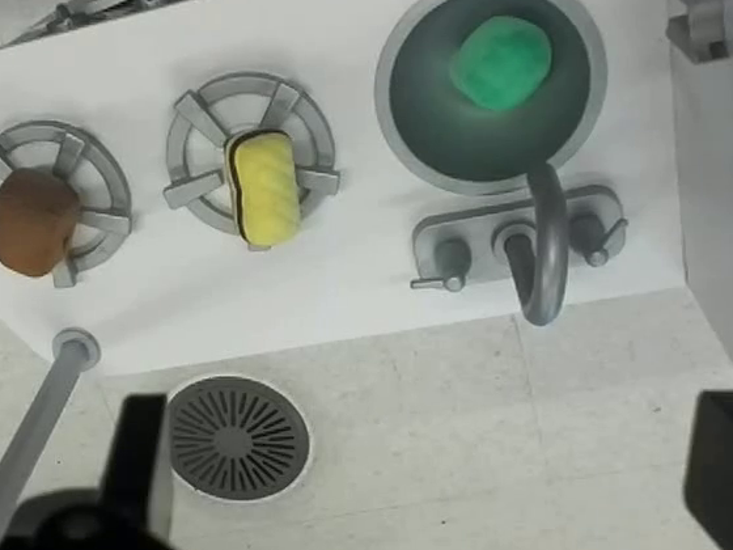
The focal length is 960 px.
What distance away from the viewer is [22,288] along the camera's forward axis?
814 millimetres

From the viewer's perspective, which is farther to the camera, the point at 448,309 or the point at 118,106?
the point at 448,309

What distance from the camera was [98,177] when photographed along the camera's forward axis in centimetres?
75.6

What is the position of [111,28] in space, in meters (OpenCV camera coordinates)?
(-0.190, -0.184, 0.712)

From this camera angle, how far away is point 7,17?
1.164m

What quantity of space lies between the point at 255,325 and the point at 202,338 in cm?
5.1

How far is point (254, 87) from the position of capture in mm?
717

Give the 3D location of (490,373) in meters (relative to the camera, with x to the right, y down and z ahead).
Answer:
(0.174, 0.142, 1.391)

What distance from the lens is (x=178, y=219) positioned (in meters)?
0.777

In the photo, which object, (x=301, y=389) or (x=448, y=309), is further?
(x=301, y=389)

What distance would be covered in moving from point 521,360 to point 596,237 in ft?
2.134

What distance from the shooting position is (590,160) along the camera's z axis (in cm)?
73.7

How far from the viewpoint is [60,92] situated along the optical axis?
0.735 metres

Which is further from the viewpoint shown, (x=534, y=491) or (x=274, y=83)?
(x=534, y=491)

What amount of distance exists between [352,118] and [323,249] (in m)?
0.112

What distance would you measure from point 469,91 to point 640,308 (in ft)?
2.290

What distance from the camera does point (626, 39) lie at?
0.697 meters
